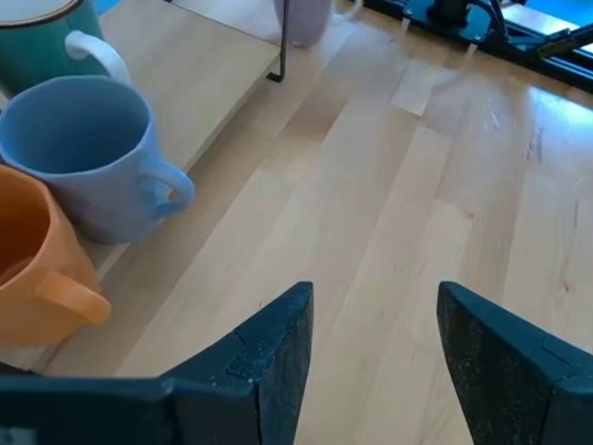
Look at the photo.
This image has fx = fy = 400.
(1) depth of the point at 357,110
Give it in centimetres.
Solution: 50.2 centimetres
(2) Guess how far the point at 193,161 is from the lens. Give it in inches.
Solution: 15.7 inches
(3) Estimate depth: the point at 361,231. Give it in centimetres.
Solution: 41.0 centimetres
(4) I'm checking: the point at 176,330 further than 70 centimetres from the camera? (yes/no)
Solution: no
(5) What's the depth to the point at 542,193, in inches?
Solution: 17.8 inches
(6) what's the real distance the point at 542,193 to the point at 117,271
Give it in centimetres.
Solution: 46.9 centimetres
